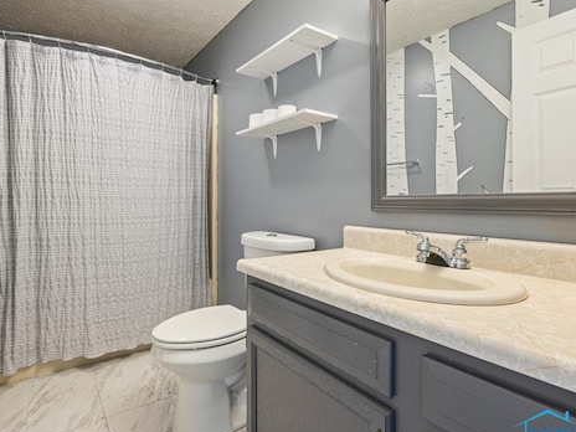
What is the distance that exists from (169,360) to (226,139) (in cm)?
152

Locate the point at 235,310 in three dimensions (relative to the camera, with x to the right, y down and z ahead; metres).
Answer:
(-0.29, 0.50, 1.75)

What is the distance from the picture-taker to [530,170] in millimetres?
981

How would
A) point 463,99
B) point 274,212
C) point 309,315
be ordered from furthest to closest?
point 274,212 > point 463,99 > point 309,315

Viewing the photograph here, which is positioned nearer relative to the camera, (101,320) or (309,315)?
(309,315)

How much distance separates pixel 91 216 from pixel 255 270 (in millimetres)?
1386

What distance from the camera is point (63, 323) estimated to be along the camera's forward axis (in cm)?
185

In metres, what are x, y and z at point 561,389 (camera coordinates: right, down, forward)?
(0.38, 0.24, 0.51)

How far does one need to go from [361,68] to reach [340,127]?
249 mm

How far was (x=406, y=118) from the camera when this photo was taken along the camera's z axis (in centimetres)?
126

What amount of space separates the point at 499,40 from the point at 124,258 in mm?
2096

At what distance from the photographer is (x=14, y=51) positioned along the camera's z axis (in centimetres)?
165

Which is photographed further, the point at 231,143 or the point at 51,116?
the point at 231,143

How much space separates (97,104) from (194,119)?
2.08 ft

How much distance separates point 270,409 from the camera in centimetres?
107

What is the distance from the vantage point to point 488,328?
0.59m

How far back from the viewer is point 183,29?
7.57ft

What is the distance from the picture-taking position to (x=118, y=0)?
6.37ft

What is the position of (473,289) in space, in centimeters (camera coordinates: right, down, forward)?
(49, 20, 95)

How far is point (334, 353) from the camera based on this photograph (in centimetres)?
83

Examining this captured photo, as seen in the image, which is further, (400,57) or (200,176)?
(200,176)

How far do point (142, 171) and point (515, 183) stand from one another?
1.94m

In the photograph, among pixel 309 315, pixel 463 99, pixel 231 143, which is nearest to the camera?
pixel 309 315
